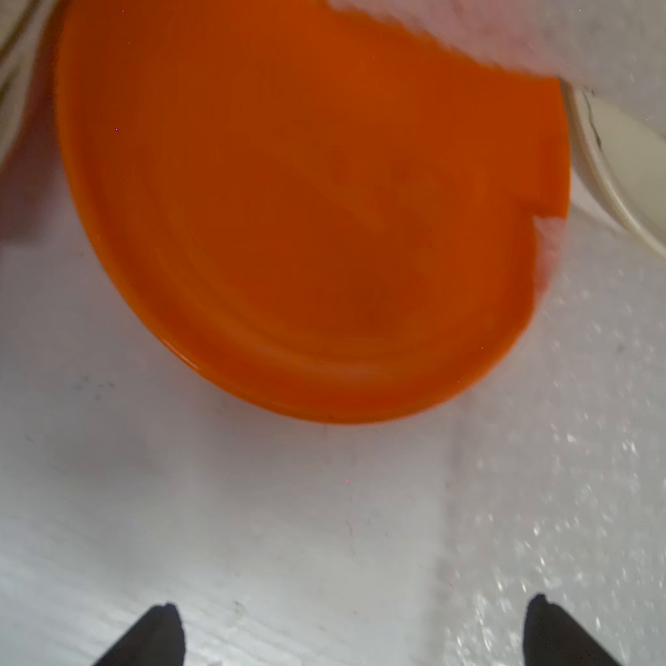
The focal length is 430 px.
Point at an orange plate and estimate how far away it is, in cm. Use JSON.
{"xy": [304, 222], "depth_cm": 13.6}
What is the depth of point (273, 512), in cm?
14.0
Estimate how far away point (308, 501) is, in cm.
14.3
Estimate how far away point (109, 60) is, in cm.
10.9
